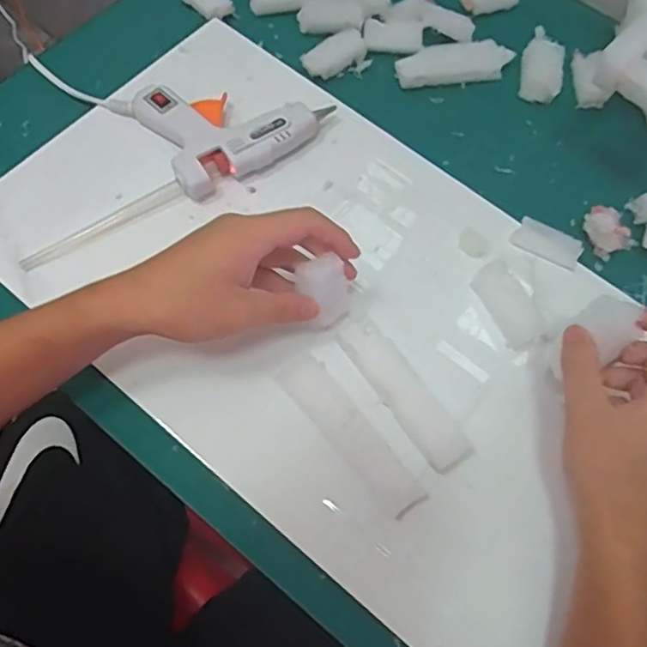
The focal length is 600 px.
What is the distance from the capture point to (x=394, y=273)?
18.00 inches

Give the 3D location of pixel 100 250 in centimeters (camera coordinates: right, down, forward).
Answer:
(-17.3, -5.6, 46.6)

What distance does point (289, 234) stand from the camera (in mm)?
357

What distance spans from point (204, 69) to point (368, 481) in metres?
0.374

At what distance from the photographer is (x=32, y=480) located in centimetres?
55.5

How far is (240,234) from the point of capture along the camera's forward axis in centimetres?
35.4

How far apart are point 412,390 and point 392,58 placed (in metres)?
0.318

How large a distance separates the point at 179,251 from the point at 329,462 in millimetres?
164

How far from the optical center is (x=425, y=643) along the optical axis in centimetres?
35.9

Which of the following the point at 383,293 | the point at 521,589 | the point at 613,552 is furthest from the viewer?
the point at 383,293

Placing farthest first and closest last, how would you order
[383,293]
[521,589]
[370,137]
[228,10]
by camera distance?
[228,10]
[370,137]
[383,293]
[521,589]

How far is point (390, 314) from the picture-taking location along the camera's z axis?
44.4 centimetres

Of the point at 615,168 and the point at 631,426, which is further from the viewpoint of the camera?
the point at 615,168

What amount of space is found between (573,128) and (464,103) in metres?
0.099

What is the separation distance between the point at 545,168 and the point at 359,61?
193 mm

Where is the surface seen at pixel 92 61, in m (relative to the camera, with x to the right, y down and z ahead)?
(-0.204, -0.231, 0.528)

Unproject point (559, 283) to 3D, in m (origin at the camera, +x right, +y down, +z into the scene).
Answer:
(0.181, -0.031, 0.459)

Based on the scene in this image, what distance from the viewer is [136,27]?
546 mm

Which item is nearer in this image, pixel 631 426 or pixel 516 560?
pixel 631 426

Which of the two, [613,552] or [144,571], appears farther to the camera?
[144,571]

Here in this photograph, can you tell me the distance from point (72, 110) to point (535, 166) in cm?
39.5

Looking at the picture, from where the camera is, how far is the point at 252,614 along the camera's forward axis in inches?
21.74

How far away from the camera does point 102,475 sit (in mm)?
563
